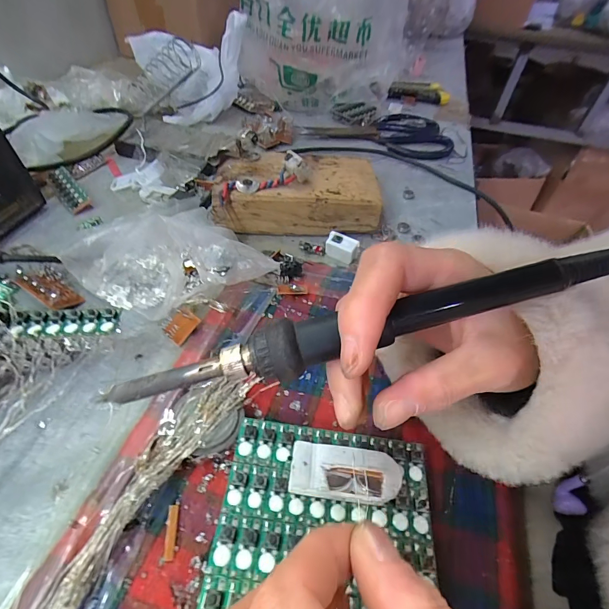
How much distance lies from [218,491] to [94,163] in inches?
14.07

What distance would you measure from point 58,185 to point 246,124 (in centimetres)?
23.0

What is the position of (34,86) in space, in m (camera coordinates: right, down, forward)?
(-0.360, -0.291, 0.479)

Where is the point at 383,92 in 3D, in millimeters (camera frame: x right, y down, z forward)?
(124, -331, 556)

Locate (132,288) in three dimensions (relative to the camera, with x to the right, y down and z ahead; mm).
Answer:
(-125, -12, 264)

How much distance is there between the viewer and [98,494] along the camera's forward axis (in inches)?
6.82

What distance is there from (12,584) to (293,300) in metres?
0.202

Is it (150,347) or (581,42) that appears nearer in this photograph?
(150,347)

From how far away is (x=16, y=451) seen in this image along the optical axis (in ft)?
0.626

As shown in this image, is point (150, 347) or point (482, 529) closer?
point (482, 529)

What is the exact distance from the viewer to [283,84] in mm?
469

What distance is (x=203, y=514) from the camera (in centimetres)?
17.5

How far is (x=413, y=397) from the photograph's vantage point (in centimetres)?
13.0

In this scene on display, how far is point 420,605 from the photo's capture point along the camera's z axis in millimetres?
89

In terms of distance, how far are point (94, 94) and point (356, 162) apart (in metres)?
0.370

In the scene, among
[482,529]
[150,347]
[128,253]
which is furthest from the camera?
[128,253]

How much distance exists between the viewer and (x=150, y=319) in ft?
0.823

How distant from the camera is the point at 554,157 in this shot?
4.642 ft

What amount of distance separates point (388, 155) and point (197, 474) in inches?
16.21

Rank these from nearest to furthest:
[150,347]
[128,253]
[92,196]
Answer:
[150,347] < [128,253] < [92,196]

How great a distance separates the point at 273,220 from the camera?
313 millimetres

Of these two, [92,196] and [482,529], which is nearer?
[482,529]

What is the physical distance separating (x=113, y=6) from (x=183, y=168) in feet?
1.541
